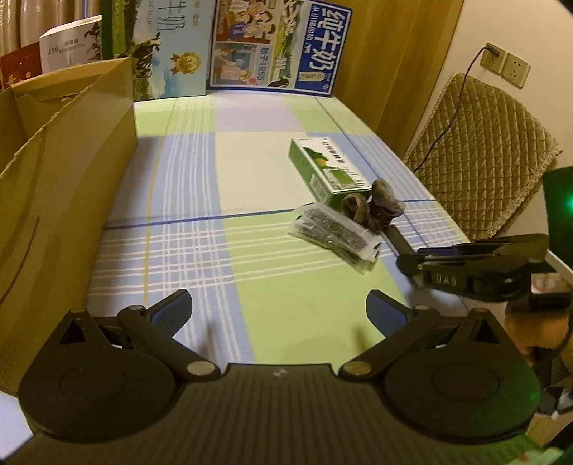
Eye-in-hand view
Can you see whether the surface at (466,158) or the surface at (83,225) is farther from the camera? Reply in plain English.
The surface at (466,158) is more distant.

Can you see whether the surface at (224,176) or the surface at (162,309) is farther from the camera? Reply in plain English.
The surface at (224,176) is more distant.

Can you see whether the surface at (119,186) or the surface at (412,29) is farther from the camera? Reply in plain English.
The surface at (412,29) is more distant.

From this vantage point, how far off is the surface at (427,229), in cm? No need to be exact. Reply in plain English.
Its depth is about 31 centimetres.

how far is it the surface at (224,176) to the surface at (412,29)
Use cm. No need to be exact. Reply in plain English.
About 74 centimetres.

